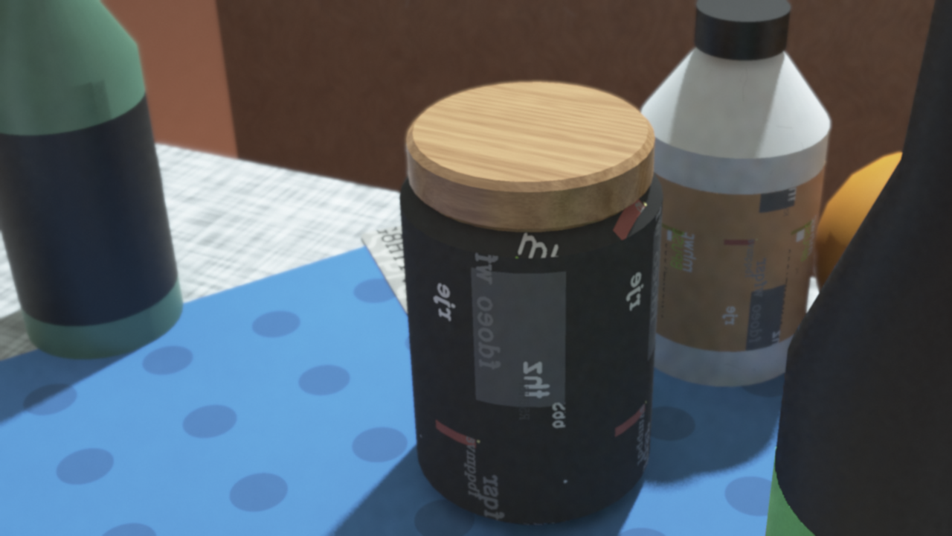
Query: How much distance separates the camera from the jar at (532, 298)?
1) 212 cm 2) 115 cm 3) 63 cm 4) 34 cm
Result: 4)
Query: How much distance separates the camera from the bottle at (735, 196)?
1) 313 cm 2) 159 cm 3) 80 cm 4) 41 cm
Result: 4)
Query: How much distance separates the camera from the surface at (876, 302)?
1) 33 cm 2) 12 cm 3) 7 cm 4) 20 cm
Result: 4)
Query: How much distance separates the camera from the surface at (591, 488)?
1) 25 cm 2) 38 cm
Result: 2)
